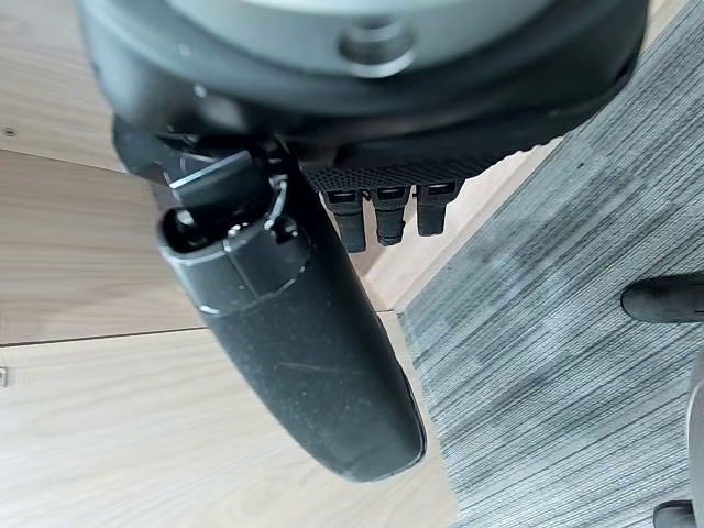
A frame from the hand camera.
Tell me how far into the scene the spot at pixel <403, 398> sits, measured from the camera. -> Around 7.4 cm.
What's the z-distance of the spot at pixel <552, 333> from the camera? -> Around 58.0 cm.
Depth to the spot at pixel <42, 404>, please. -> That's 31.7 cm.
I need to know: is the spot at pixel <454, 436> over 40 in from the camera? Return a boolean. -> false
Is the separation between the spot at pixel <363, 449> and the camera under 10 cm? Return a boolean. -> true
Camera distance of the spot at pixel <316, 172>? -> The spot at pixel <316, 172> sits about 7.3 cm away.
